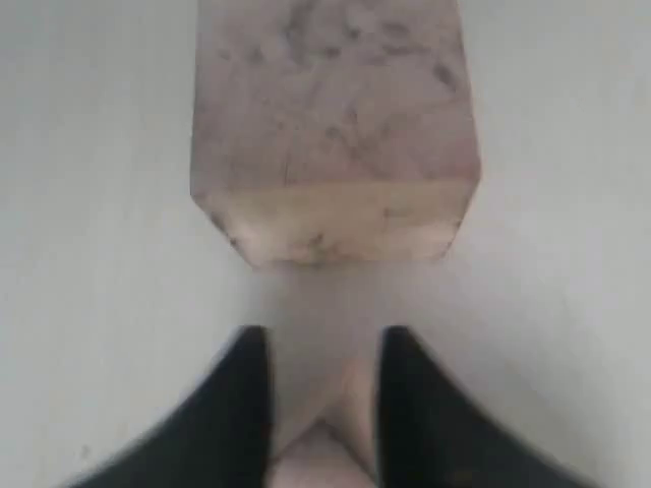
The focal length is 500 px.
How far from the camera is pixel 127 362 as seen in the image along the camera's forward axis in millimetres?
188

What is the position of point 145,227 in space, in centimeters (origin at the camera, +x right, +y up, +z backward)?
(-7.3, -0.1, -20.6)

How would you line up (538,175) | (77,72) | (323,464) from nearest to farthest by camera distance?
(323,464)
(538,175)
(77,72)

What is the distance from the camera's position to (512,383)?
17.1cm

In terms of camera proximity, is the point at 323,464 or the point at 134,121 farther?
the point at 134,121

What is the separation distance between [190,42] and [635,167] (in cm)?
19.5

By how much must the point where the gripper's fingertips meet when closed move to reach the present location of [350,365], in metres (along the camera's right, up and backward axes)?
(0.010, -0.018, -0.058)

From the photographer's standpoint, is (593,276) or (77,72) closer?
(593,276)

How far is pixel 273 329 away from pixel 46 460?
9.2 cm

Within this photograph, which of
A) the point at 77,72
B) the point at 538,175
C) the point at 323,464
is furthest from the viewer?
the point at 77,72

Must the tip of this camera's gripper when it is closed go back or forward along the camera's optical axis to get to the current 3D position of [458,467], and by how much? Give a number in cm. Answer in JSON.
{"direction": "back", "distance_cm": 5.5}

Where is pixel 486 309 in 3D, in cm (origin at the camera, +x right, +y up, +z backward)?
(5.8, -3.1, -18.1)

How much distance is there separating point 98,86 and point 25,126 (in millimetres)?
36

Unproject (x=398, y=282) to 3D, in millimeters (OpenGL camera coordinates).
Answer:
(28, -22, -187)

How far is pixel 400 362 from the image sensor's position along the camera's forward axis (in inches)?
3.90

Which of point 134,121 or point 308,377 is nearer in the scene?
point 308,377

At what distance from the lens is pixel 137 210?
0.209m

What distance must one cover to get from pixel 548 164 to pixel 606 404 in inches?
3.50

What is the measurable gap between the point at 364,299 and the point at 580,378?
0.077 m

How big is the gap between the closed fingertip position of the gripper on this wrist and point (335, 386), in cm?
6.1

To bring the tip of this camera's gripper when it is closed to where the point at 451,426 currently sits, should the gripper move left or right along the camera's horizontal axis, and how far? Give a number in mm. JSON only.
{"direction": "right", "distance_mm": 20}

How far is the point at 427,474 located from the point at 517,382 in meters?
0.115

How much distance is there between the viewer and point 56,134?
22.6 cm

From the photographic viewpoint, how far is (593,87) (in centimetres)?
20.7

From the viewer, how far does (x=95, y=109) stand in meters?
0.229

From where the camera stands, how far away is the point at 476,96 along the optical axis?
209 millimetres

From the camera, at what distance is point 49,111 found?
0.231 m
